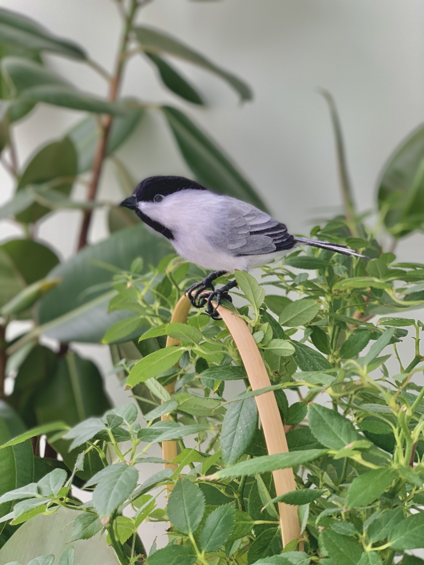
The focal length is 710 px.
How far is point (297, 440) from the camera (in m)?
0.375
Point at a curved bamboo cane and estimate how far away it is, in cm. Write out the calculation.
Pixel: (261, 404)
Endpoints: (185, 296), (299, 536)
Span in the image = √((299 - 185)² + (536 - 296)²) = 266 px
Real span ≈ 13.0 cm
Depth = focal length × real span / span in the image = 710 × 13.0 / 266 = 34.7 cm
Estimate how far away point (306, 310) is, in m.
0.379
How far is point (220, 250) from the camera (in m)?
0.401
